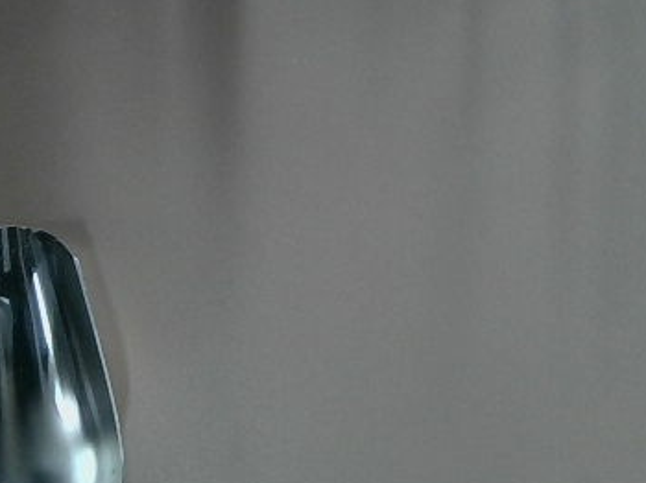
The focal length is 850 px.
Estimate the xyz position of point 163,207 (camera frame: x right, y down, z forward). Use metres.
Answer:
(-0.071, -0.015, 0.373)

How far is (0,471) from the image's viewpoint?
0.343 m

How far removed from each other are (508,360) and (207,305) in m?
0.141

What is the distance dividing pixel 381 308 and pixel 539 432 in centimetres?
9.6

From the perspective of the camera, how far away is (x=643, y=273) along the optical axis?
408 mm

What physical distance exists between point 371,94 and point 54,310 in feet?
0.548

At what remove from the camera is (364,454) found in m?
0.400

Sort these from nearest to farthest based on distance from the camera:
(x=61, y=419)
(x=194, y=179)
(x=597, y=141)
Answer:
(x=61, y=419) → (x=194, y=179) → (x=597, y=141)

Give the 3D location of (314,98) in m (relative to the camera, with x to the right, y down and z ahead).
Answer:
(-0.004, -0.063, 0.378)

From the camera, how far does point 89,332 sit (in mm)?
357

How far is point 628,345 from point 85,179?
26.0cm

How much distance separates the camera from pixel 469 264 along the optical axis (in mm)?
395

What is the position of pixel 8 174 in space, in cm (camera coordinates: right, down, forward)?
(-13.7, -2.9, 36.2)

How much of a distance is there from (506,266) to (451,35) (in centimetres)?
10.7

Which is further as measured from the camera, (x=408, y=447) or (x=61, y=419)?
(x=408, y=447)

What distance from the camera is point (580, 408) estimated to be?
41.1 cm

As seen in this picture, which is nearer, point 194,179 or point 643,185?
point 194,179

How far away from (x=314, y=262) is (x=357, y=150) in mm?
54

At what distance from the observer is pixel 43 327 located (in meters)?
0.351

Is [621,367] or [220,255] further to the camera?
[621,367]

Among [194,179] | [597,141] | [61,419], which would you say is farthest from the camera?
[597,141]

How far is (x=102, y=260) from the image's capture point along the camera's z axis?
1.222ft

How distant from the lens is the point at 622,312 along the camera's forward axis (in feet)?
1.340
